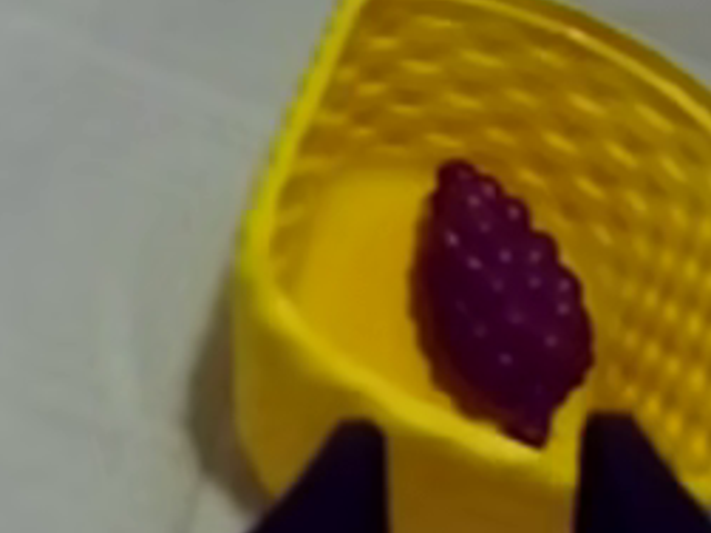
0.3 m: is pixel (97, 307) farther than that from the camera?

Yep.

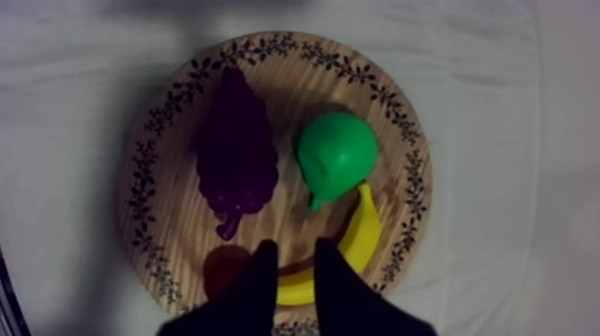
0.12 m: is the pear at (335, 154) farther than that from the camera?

Yep.

